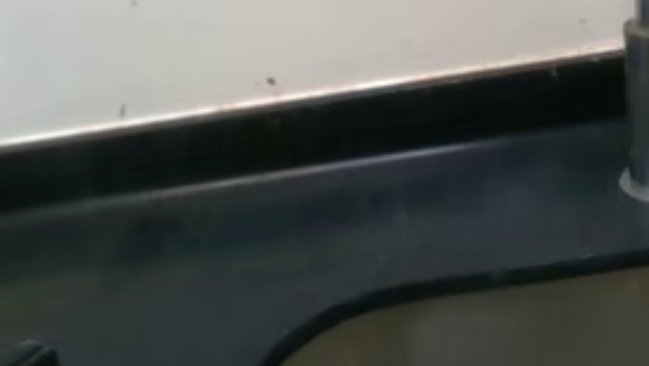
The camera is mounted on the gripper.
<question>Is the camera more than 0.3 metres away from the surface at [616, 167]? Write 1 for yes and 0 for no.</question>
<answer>1</answer>
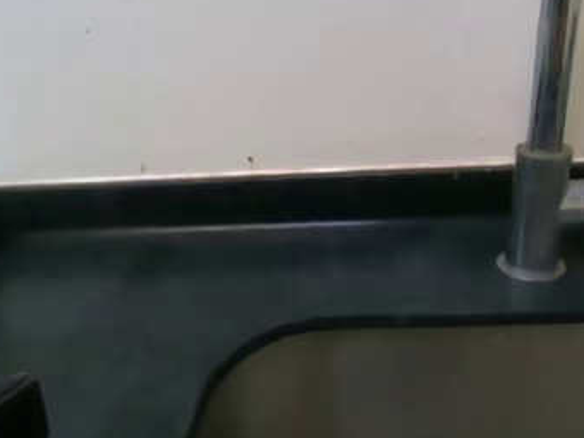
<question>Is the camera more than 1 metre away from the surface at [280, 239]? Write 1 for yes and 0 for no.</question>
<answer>0</answer>
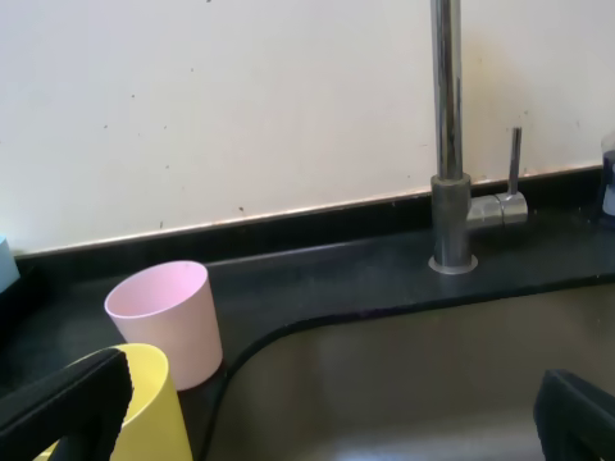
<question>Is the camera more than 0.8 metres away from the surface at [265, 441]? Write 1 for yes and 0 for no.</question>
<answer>0</answer>
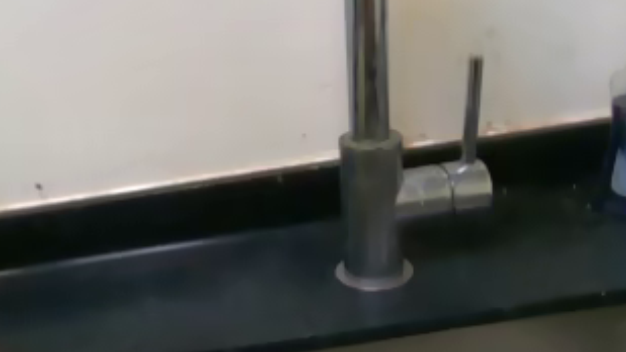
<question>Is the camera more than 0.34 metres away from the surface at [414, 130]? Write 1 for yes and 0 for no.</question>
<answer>1</answer>
